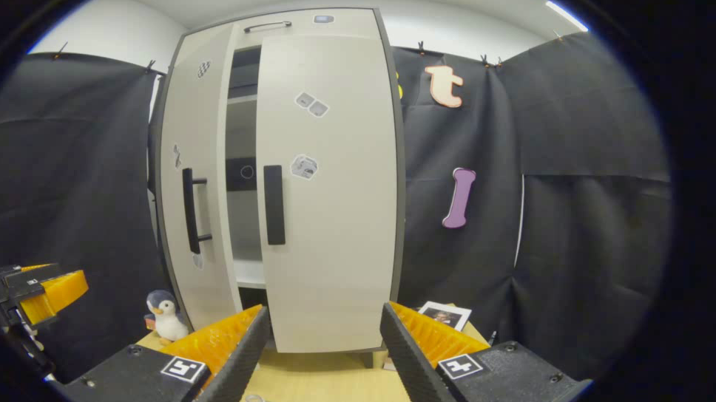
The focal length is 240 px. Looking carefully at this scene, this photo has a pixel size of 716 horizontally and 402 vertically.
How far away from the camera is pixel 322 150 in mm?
390

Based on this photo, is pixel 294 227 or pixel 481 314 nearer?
pixel 294 227

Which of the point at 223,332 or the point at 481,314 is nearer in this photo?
the point at 223,332

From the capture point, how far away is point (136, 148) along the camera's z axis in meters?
0.745

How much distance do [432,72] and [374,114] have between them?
33.58 inches

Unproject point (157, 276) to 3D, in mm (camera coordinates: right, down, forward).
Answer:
(-1020, 431, 831)

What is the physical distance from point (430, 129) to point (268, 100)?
81.3 centimetres

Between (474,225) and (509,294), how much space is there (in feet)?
1.794

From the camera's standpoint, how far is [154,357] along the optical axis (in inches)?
1.74

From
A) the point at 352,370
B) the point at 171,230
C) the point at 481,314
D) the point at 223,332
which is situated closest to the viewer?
the point at 223,332

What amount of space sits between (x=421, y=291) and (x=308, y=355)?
665 mm

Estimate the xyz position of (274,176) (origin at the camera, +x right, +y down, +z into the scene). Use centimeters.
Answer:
(-13.0, -4.6, 35.6)

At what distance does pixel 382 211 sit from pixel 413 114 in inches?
29.66

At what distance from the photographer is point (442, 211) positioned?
1.018 meters

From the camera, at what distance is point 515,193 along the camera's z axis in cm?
100.7

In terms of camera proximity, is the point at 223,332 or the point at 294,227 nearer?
the point at 223,332

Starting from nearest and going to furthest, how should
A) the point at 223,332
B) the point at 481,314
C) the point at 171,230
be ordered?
the point at 223,332
the point at 171,230
the point at 481,314

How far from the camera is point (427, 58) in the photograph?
0.962 m

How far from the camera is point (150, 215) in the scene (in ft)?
2.760

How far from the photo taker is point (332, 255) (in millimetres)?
411

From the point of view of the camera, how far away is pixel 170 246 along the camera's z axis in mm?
374

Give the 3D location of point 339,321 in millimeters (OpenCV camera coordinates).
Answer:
(-30, 279, 428)

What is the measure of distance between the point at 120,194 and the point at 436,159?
4.815 feet
